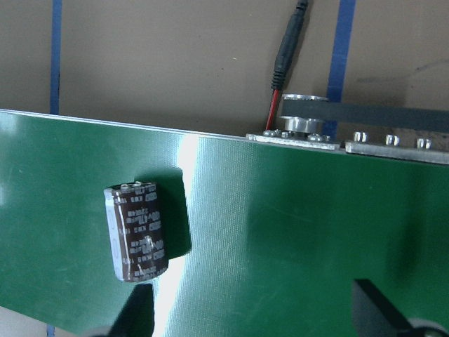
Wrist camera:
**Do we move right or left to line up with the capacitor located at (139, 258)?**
Left.

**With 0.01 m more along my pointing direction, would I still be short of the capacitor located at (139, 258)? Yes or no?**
Yes.

